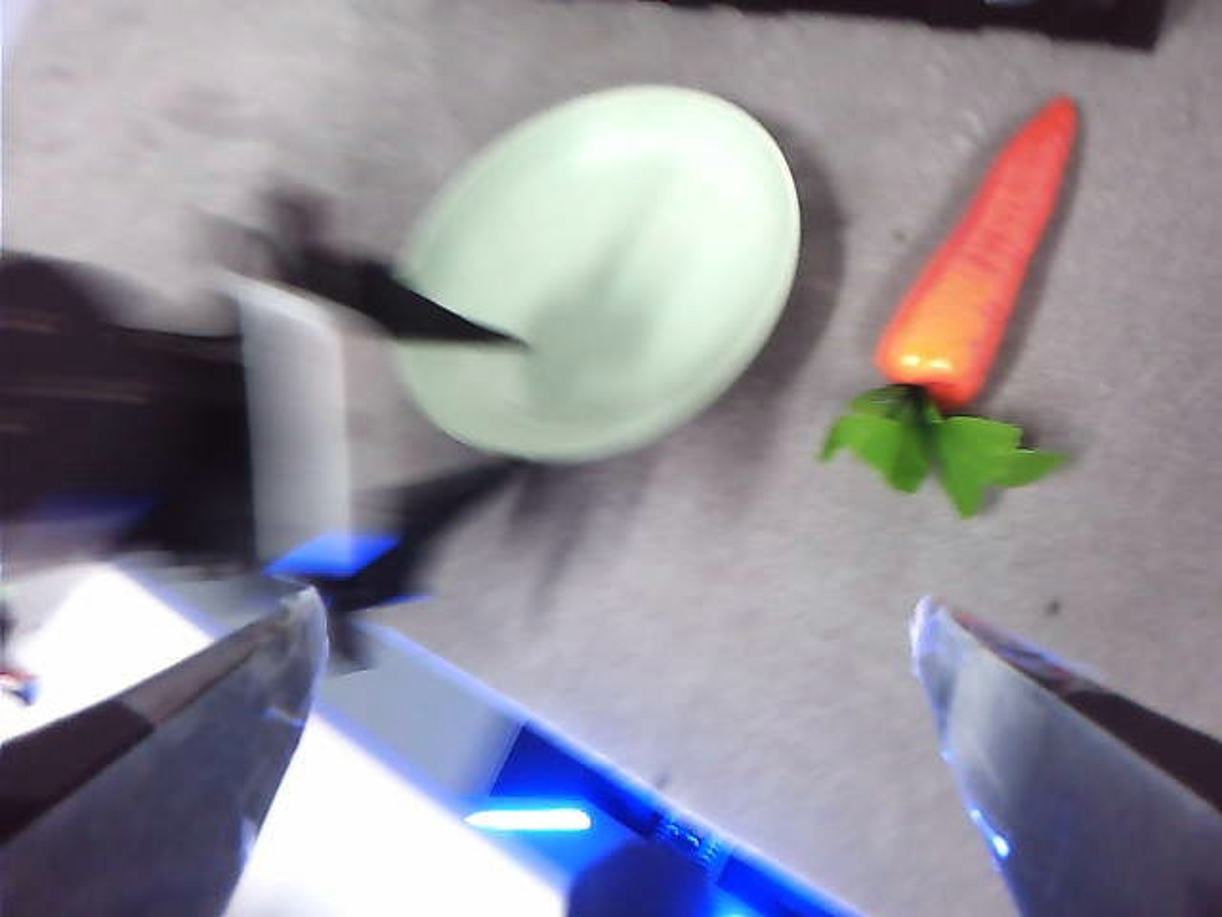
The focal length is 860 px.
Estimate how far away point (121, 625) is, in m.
0.48
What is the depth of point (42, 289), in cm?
19.3
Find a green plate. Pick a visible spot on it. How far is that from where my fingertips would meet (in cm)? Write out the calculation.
Where the fingertips would meet: pixel (625, 622), depth: about 13.4 cm
Green plate: pixel (621, 234), depth: about 42.6 cm
Ahead = object depth - fingertip depth = 42.6 - 13.4 = 29.2 cm
Right of the fingertips: about -0.2 cm
Down from the fingertips: about -13.6 cm
Distance = sqrt(ahead^2 + right^2 + down^2) = sqrt(29.2^2 + (-0.2)^2 + (-13.6)^2) = 32.2 cm
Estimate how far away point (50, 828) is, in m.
0.07
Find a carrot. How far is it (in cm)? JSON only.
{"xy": [944, 335], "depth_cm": 31.6}
